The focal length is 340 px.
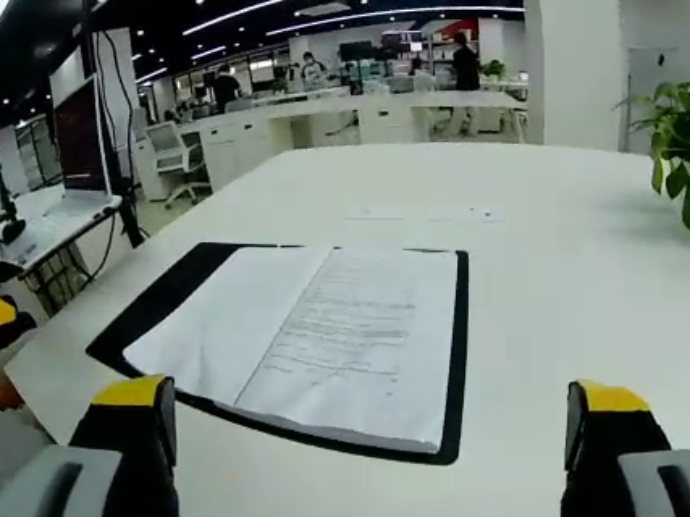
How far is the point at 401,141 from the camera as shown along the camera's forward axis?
236.0cm

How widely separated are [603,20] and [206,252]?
3.04 meters

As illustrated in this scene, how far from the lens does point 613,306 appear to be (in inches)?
12.55

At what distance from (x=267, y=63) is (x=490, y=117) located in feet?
13.15

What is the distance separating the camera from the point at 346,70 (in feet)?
17.54

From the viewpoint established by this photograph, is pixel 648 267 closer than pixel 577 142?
Yes

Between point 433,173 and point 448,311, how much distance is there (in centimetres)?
52.5

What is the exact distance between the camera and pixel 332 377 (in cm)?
30.4

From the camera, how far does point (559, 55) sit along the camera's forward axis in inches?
74.19

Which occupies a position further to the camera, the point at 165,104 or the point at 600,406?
the point at 165,104

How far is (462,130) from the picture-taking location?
448.6cm

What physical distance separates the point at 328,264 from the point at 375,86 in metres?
3.25

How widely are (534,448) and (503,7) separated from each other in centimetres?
715.1

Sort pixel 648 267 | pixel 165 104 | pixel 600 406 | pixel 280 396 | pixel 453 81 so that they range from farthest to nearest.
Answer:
pixel 165 104 → pixel 453 81 → pixel 648 267 → pixel 280 396 → pixel 600 406

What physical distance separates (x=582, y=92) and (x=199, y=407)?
2985 millimetres

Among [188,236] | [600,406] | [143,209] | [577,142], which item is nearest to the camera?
[600,406]

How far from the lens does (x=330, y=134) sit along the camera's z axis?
4.15 meters

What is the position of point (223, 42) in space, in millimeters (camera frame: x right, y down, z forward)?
(-2294, -3900, 5067)

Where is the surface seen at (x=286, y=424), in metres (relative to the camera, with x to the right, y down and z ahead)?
(-0.052, 0.144, 0.269)

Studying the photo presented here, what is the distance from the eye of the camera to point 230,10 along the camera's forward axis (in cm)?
430.0

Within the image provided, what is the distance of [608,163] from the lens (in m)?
0.77

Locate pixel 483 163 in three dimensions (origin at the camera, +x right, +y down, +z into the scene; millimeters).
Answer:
(371, -251, 835)

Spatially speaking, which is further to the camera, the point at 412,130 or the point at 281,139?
the point at 281,139
